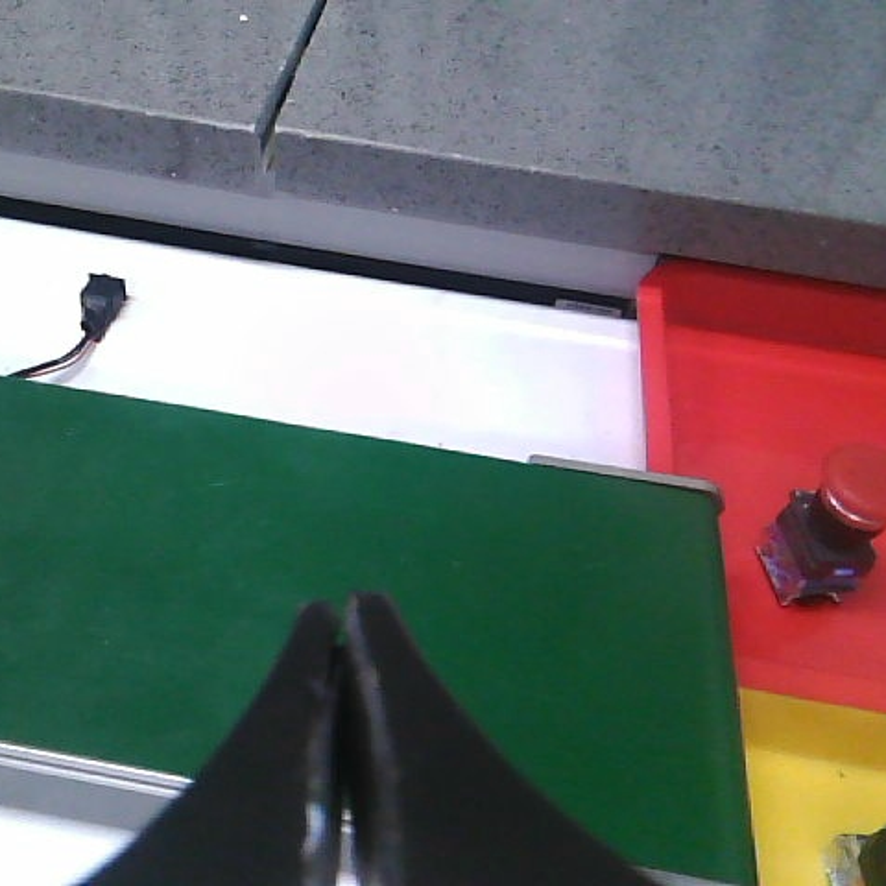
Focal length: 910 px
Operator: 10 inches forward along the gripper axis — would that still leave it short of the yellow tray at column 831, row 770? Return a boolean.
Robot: false
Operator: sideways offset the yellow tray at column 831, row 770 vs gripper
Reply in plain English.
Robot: 7.6 inches to the right.
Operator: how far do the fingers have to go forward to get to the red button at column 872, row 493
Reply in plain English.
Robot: Still 9.2 inches.
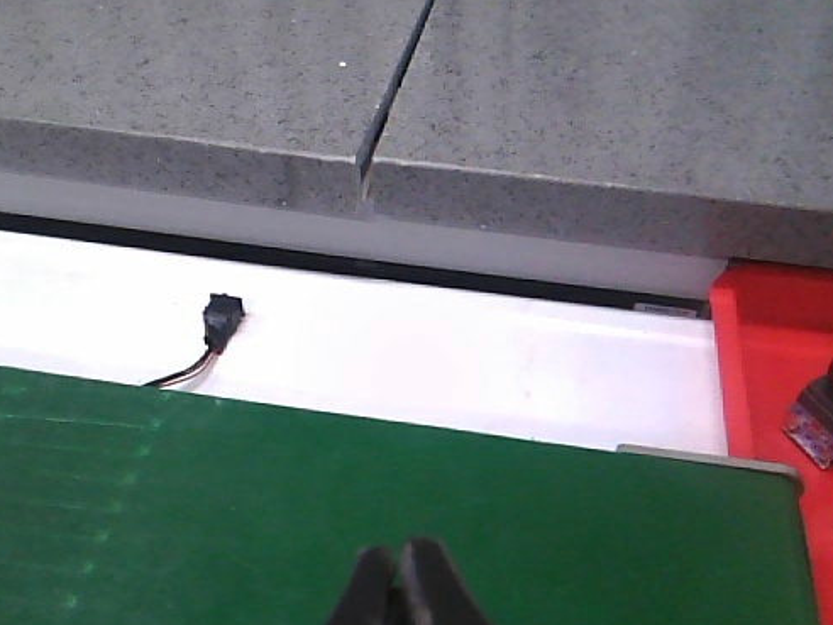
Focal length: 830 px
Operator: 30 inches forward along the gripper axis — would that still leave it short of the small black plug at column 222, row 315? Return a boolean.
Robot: false
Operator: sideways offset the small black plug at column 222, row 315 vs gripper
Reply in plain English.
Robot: 4.4 inches to the left.
